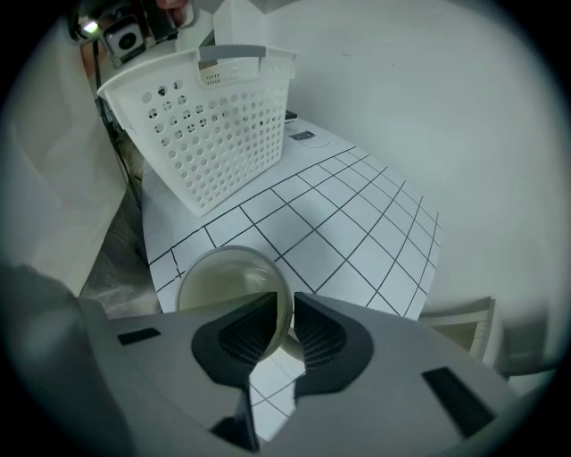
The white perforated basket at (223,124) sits 5.3 in from the camera.
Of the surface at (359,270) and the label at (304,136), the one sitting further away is the label at (304,136).
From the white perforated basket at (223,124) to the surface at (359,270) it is 10.8 in.
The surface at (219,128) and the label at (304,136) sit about 13.0 in from each other.
